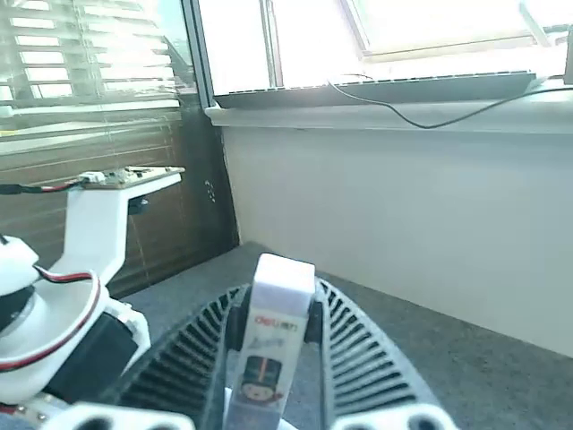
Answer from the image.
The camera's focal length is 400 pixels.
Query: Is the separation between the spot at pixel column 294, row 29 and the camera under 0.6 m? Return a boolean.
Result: false
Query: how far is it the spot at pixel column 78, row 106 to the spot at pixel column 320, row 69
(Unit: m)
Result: approx. 0.552 m
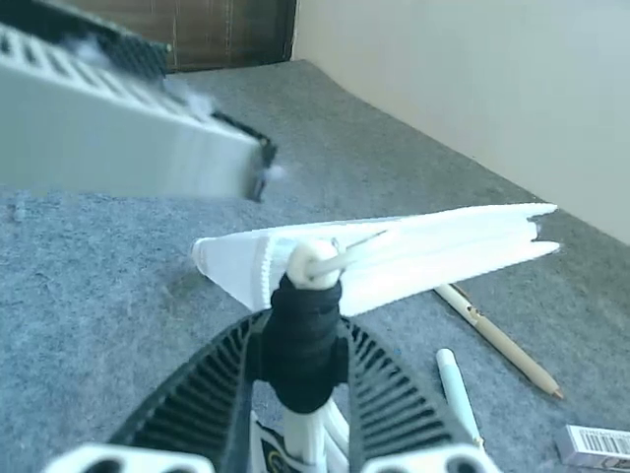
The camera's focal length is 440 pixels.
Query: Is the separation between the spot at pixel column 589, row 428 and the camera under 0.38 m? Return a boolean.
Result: true
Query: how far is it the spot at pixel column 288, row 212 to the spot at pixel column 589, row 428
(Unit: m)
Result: approx. 0.266 m
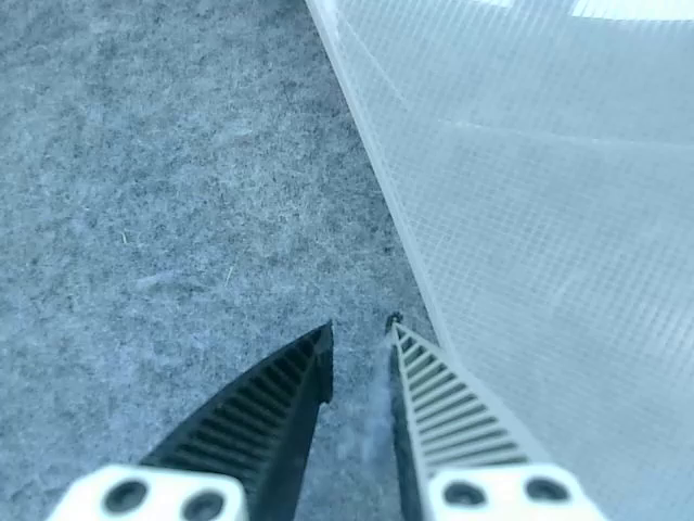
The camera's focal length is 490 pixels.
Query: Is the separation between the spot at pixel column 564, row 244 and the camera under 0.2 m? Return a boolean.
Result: true
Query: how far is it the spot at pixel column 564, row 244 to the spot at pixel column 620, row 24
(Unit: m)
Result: approx. 0.073 m
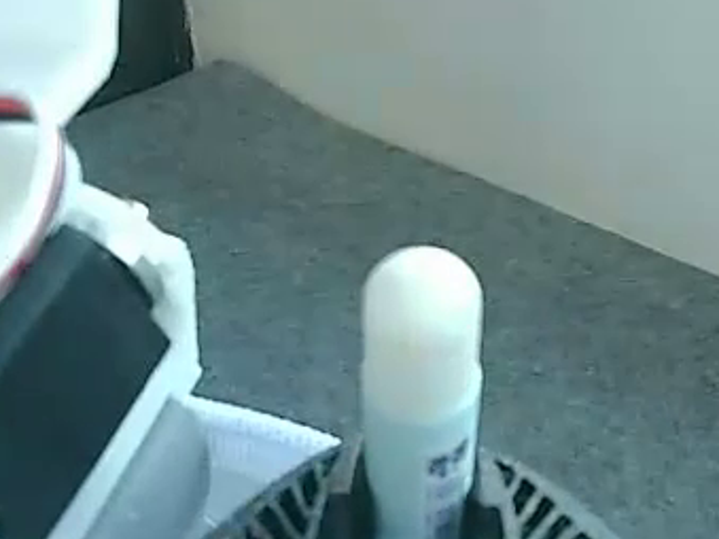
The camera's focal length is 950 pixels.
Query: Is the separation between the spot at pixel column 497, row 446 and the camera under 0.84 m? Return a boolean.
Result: true
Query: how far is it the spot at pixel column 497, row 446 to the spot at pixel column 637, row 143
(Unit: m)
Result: approx. 0.189 m
